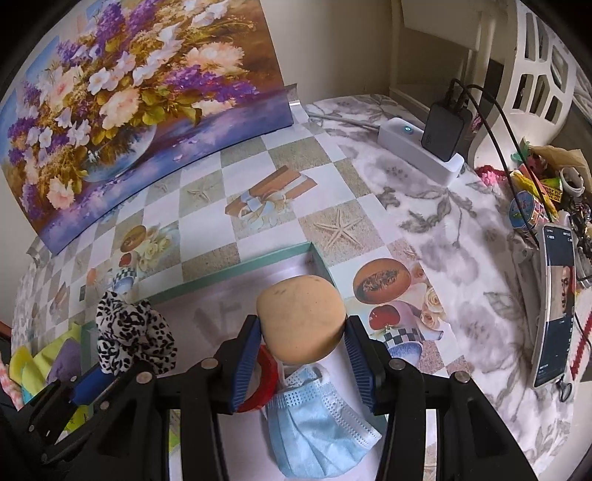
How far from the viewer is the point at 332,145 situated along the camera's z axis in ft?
0.887

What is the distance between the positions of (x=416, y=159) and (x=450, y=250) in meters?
0.123

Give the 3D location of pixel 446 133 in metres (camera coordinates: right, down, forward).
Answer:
(0.158, -0.136, 0.178)

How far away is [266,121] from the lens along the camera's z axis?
0.954 ft

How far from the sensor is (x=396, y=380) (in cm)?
6.8

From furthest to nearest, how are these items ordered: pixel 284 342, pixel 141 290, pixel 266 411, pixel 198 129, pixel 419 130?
1. pixel 198 129
2. pixel 419 130
3. pixel 141 290
4. pixel 266 411
5. pixel 284 342

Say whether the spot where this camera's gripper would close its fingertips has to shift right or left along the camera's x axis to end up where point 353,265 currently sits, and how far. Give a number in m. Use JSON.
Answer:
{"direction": "right", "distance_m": 0.046}

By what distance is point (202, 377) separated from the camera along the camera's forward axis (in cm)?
6.8

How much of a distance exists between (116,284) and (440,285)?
367 mm

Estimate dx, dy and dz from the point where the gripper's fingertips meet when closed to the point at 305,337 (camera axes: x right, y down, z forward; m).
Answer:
(0.001, 0.001, -0.021)

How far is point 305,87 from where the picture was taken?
1.084 feet

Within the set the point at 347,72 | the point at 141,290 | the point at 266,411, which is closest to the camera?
the point at 266,411

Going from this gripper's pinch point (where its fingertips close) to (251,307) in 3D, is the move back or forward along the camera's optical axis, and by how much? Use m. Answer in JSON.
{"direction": "forward", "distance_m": 0.059}

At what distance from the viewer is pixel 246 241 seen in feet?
0.728

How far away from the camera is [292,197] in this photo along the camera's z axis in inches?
9.39

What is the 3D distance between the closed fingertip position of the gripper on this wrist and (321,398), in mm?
64

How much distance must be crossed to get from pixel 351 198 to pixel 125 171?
34.6 cm

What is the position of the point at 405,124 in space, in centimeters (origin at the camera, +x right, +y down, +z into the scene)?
(14.3, -18.5, 24.3)

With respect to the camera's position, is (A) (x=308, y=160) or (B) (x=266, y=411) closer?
(B) (x=266, y=411)

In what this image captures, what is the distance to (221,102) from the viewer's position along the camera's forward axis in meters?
0.252

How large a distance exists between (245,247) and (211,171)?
14.3 cm

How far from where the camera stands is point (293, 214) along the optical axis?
22.9cm

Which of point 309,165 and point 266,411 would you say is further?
point 309,165

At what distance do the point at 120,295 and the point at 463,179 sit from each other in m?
0.462

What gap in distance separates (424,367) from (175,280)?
24.8 cm

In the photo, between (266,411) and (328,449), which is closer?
(328,449)

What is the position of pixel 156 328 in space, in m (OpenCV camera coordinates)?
(-0.102, 0.049, 0.134)
